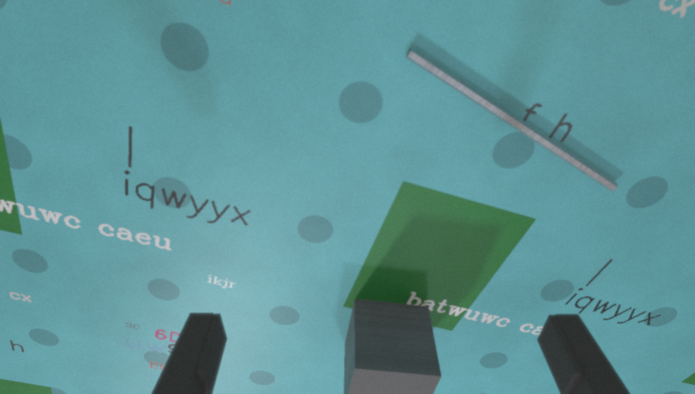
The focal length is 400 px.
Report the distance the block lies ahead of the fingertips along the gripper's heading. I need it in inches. 1.0
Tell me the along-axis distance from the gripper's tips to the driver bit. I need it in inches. 1.9
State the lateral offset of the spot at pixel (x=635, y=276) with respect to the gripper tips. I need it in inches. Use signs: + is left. -4.1
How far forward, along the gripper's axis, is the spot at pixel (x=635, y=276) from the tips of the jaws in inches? 1.9
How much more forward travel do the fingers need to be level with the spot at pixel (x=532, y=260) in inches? 1.9
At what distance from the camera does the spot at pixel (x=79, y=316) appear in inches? 7.0
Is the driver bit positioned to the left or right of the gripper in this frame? right
